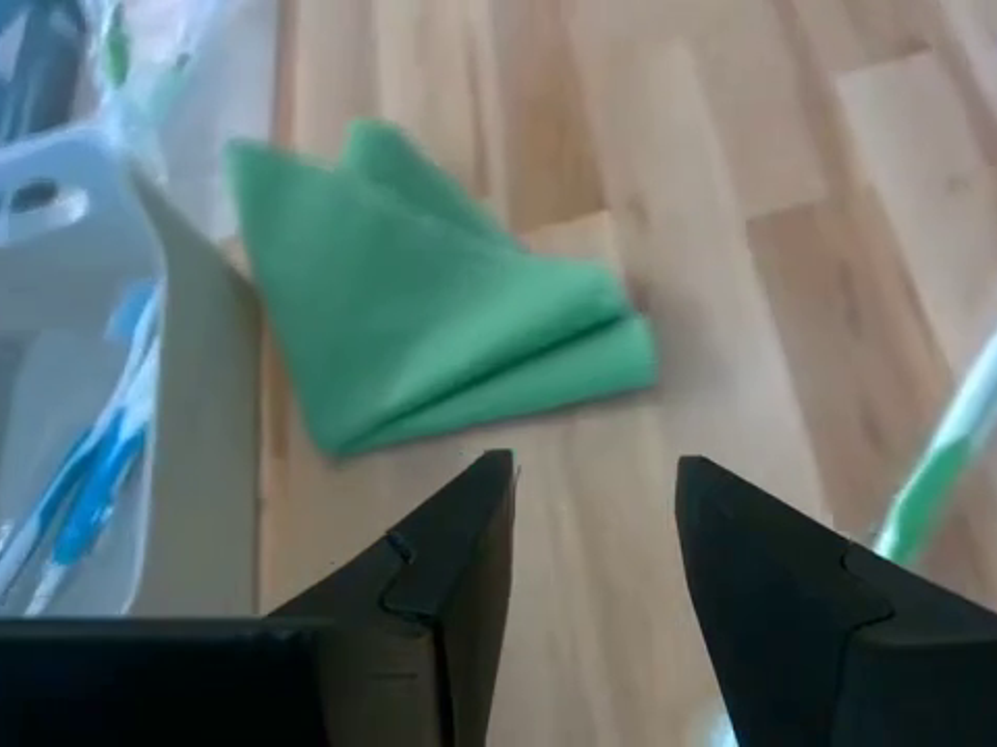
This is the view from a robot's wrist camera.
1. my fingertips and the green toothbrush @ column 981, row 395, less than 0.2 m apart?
Yes
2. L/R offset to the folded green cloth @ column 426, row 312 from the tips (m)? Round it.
Left 0.05 m
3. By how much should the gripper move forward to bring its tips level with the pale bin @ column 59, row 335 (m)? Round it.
Approximately 0.19 m
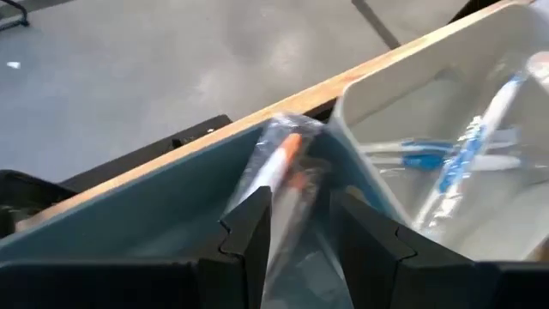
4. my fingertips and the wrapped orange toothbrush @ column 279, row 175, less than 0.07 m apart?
Yes
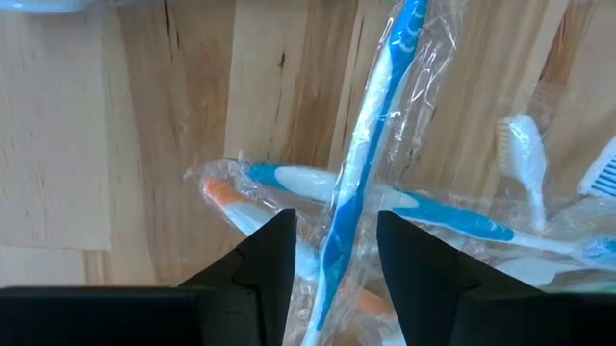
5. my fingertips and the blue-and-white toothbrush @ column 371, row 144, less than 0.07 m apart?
Yes
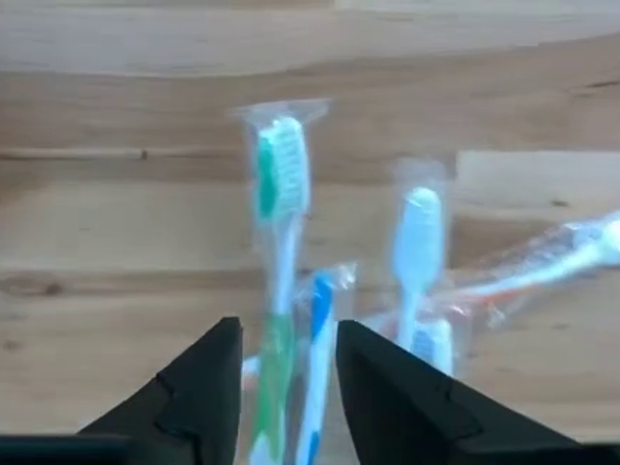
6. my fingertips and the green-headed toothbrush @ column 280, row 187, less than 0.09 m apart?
Yes
